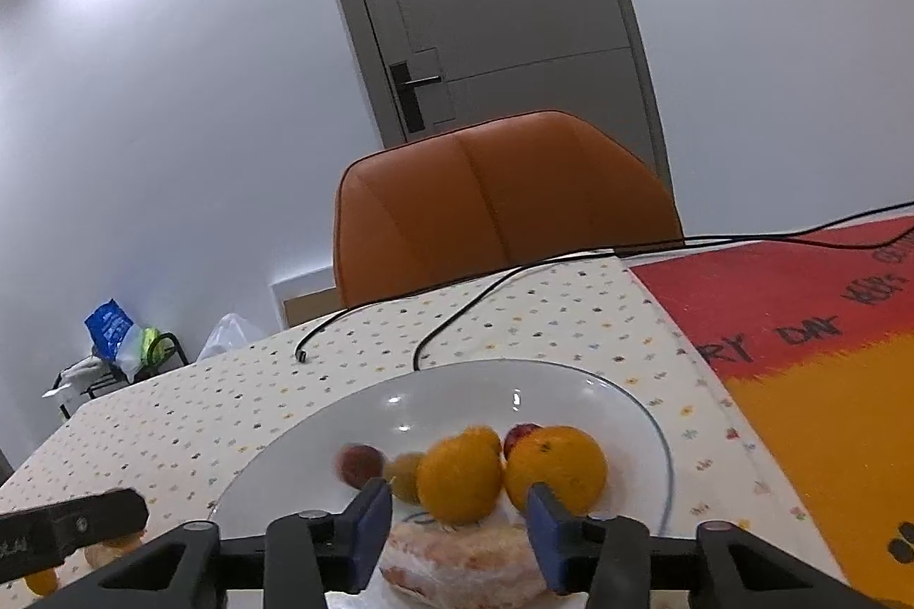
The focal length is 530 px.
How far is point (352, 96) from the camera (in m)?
1.529
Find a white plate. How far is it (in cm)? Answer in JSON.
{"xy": [415, 410], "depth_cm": 29.7}
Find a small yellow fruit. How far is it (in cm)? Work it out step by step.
Position in the image: (561, 458)
Edge pixels: (506, 466), (606, 473)
Span in pixels = √((606 - 506)² + (473 - 466)²) = 100 px
Physical span ≈ 4.2 cm
Distance from the camera = focal length · physical span / span in pixels = 530 · 4.2 / 100 = 22.3 cm
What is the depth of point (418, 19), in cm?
140.8
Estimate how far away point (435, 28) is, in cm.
142.2
